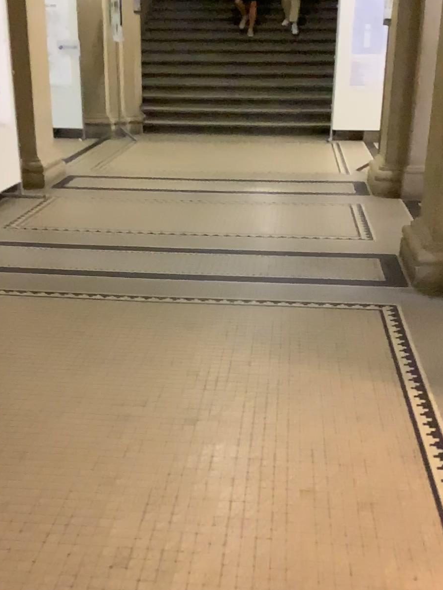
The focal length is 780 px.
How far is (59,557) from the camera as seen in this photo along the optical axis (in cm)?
219

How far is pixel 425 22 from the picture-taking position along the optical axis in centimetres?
468

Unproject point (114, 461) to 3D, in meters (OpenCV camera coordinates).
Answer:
(-0.37, 0.58, 2.68)

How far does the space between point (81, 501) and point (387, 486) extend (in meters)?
0.99

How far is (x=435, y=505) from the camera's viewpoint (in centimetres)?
247

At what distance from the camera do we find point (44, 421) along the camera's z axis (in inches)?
116

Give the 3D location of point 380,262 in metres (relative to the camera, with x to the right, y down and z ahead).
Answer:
(0.99, -0.20, 4.89)

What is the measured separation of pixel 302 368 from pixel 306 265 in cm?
147

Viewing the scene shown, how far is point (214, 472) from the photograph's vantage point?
8.62ft

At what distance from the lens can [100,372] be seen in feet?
11.1

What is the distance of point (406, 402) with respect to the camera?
3148 mm

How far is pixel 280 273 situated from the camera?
4702 millimetres

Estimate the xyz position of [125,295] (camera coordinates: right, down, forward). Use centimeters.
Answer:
(-54, 0, 437)

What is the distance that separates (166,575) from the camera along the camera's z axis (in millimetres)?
2127
